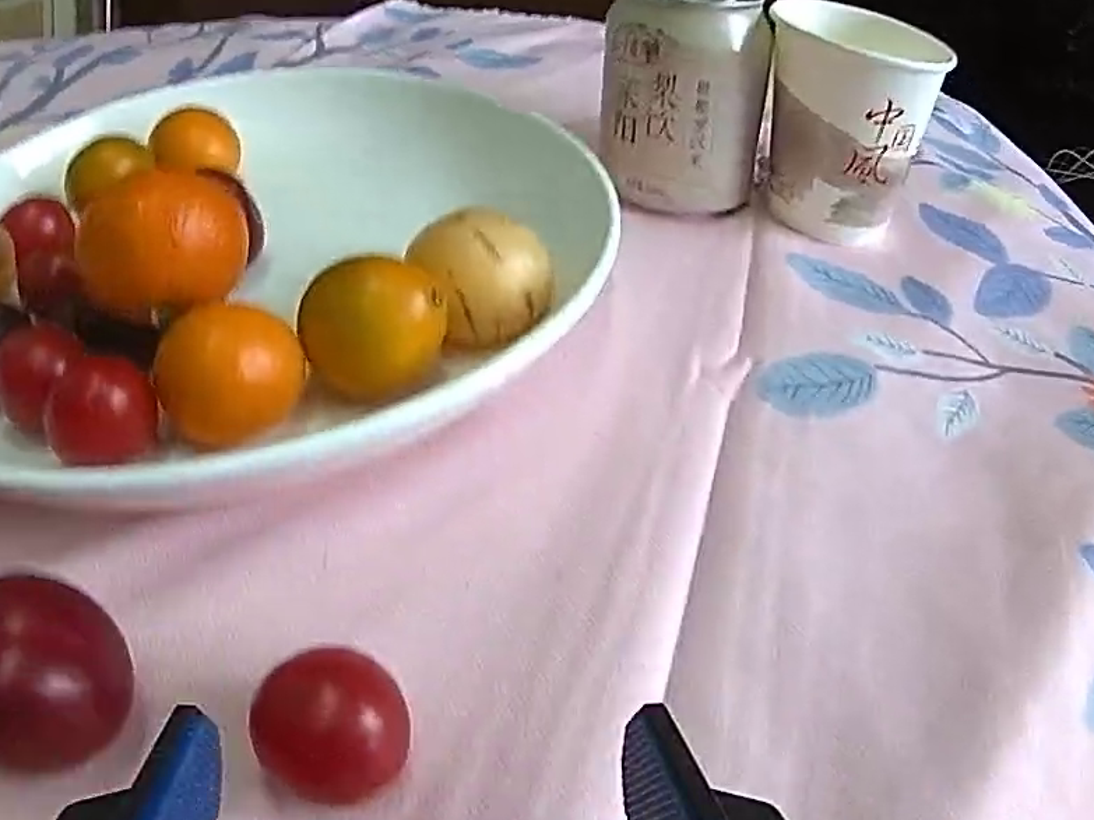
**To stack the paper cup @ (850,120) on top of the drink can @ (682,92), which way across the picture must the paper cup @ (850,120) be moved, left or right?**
left

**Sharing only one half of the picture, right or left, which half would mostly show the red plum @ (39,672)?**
left

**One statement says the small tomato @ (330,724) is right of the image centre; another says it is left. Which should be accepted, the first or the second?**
the second

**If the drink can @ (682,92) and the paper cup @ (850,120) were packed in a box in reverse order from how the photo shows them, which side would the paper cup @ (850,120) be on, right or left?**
left

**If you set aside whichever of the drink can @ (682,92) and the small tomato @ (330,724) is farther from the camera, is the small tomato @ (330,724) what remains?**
yes

